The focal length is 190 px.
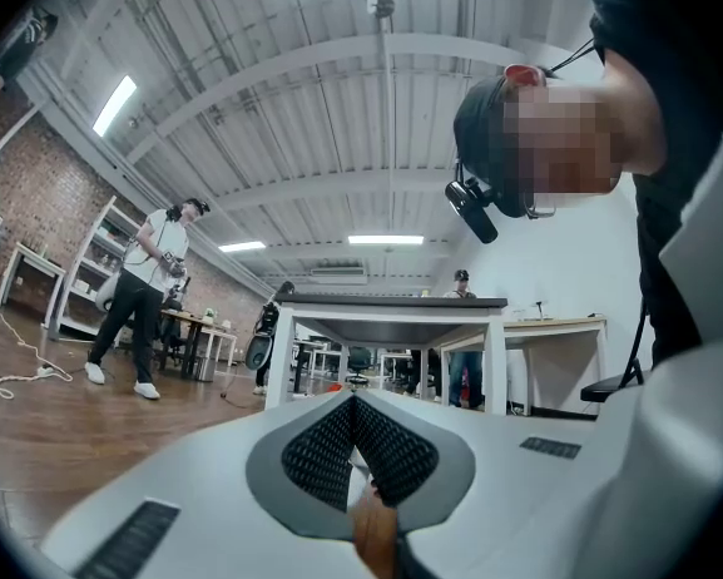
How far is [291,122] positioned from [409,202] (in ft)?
6.729

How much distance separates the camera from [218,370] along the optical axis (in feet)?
9.350

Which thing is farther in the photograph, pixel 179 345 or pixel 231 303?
pixel 231 303

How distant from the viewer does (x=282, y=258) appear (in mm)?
4121

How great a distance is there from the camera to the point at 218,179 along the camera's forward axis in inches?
94.01

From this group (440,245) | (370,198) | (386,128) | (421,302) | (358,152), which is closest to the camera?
(421,302)

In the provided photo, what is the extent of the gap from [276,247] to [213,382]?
10.530 ft

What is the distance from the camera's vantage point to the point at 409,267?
187.41 inches

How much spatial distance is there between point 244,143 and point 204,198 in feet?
5.135

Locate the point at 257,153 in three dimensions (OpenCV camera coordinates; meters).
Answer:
(-1.409, -1.881, 2.076)

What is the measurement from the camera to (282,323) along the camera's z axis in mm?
631

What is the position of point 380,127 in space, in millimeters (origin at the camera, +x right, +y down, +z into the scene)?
(235, -1899, 1827)

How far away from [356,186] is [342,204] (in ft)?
2.426

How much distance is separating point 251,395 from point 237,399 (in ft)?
0.907

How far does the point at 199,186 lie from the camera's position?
7.675ft

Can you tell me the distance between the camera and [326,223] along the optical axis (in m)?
3.515

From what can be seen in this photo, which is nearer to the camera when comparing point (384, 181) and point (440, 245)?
point (384, 181)

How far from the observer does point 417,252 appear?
12.588ft

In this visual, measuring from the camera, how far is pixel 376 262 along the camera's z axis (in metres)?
4.643

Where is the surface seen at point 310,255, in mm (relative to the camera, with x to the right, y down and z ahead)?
(-1125, -761, 4045)

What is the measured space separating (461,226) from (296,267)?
4131mm

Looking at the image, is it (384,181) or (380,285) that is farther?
(380,285)

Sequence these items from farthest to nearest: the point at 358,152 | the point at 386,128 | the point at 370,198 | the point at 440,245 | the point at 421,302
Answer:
1. the point at 440,245
2. the point at 370,198
3. the point at 358,152
4. the point at 386,128
5. the point at 421,302
